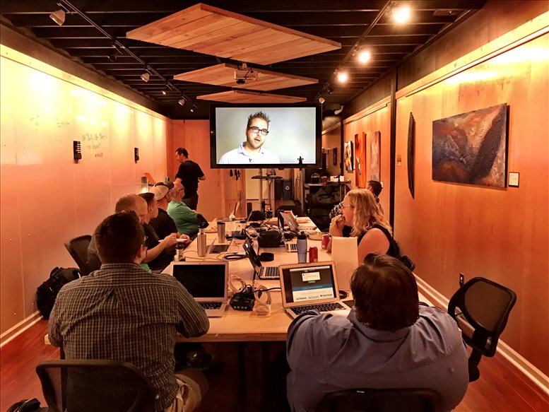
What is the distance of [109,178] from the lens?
6445 mm

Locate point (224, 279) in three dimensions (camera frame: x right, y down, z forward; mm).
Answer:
(-277, 406, 2383)

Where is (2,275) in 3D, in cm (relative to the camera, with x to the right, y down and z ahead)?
(-241, 61, 382)

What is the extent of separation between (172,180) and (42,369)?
8.94 meters

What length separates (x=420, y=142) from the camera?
5.25 m

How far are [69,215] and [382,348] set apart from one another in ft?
15.4

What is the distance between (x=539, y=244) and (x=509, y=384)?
99 cm

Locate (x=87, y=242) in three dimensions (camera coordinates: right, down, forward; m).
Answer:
(-1.54, 0.30, 3.53)

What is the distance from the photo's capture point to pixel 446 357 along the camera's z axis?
132 cm

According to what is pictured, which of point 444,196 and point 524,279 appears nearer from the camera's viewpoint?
point 524,279

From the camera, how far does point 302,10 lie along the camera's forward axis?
147 inches

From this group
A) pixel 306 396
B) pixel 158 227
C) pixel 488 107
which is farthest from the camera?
pixel 158 227

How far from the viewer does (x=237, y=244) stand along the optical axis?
13.6ft

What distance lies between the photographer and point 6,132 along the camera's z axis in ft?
12.7

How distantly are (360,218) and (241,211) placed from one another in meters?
6.25

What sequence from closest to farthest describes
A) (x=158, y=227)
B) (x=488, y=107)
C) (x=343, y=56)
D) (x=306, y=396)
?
(x=306, y=396) < (x=488, y=107) < (x=158, y=227) < (x=343, y=56)

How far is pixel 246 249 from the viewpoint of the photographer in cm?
305

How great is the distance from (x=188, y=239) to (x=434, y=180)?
2.77 metres

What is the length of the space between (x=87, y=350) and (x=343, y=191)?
832 cm

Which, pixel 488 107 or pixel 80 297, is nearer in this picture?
pixel 80 297

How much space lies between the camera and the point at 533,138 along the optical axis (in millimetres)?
2994

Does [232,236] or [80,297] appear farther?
[232,236]

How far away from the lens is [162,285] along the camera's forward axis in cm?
167
